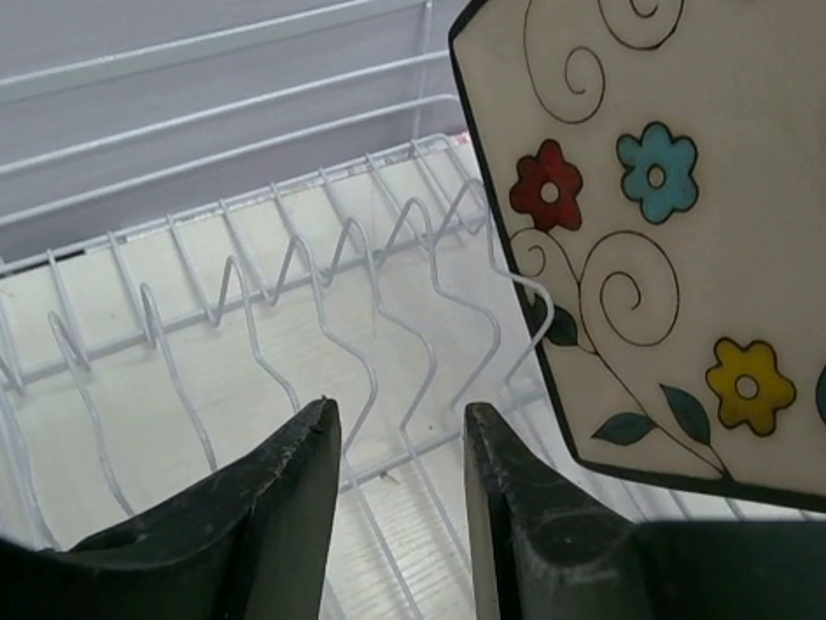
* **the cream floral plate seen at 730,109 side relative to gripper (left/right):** Right
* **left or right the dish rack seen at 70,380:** Left
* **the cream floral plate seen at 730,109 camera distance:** 215 millimeters
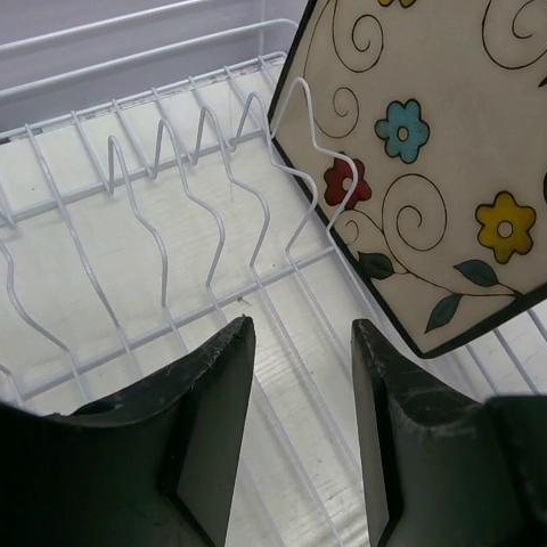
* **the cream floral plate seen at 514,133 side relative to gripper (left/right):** Right
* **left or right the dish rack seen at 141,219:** Left
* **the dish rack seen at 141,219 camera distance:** 303 millimeters
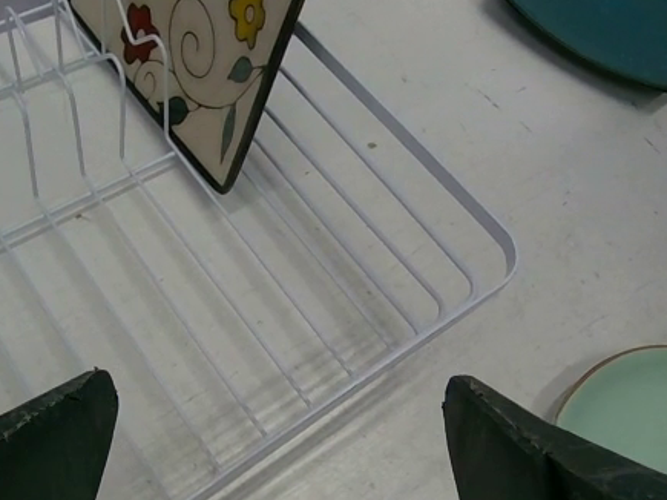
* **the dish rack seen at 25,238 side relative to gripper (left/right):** Left
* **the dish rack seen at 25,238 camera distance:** 367 millimeters
